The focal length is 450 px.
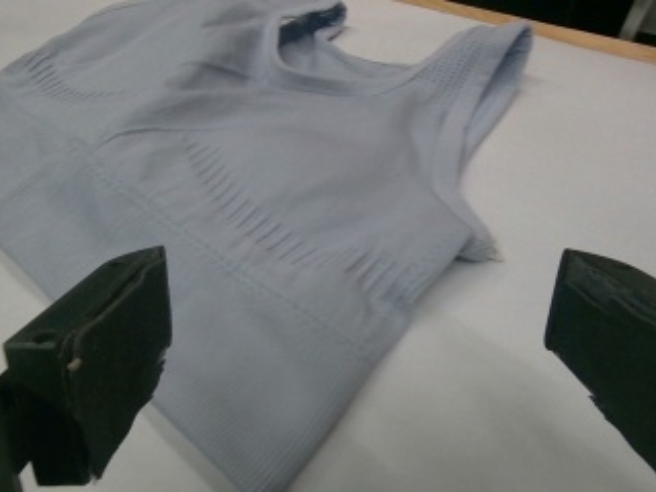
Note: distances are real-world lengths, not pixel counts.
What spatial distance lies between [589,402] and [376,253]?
0.090 metres

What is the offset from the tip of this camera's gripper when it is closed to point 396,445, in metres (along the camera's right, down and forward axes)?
(0.016, 0.056, 0.027)

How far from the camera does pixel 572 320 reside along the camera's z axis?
85mm

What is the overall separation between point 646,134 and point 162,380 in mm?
300

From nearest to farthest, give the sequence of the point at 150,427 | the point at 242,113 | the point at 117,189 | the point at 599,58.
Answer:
the point at 150,427 → the point at 117,189 → the point at 242,113 → the point at 599,58

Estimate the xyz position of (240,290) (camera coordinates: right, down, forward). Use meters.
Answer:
(-0.034, 0.017, 0.175)

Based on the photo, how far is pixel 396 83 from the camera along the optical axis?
293mm

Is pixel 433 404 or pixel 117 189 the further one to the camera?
pixel 117 189

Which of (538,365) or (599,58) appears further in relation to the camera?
(599,58)

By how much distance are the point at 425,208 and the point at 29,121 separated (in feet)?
0.753

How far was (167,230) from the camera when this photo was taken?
19.3 cm

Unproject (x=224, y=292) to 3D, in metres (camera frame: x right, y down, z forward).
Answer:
(-0.041, 0.018, 0.174)

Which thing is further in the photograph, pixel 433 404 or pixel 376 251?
pixel 376 251

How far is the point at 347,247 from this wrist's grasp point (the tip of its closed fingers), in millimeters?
76

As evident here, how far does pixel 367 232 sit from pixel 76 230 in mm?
133

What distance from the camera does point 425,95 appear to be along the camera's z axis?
286mm

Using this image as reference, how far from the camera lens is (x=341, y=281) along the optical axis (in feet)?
0.579

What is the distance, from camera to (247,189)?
0.678 feet

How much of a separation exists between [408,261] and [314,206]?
52 mm

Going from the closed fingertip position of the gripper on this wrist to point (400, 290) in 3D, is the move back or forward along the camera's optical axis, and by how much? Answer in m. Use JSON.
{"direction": "forward", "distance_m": 0.060}

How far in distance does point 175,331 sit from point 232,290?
26mm

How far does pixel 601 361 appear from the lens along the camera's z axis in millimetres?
79

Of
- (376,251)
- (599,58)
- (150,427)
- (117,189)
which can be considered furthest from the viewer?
(599,58)

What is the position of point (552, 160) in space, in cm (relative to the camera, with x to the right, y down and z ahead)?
(12.5, -4.8, 25.3)

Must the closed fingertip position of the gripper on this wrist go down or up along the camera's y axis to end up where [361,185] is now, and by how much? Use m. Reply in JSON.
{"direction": "up", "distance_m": 0.035}

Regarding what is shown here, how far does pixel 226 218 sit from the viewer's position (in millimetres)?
197

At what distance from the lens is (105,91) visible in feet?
0.840
